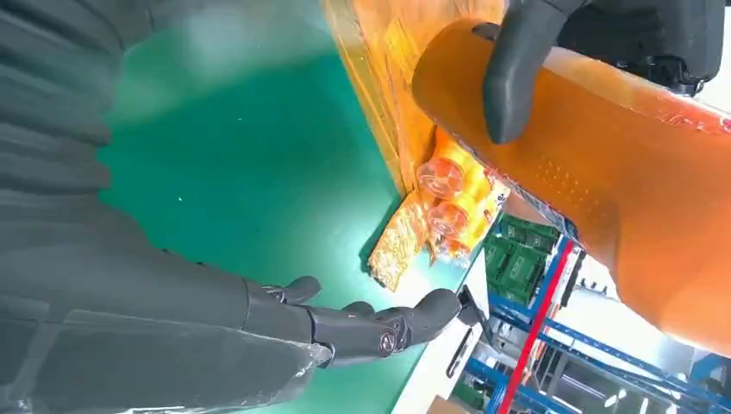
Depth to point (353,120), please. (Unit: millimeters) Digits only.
378
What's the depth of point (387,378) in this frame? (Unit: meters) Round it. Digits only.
0.69
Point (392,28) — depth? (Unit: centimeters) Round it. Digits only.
37
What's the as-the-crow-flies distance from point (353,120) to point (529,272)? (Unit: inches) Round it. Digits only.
98
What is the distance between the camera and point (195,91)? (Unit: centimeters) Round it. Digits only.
24
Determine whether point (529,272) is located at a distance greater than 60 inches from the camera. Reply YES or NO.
YES
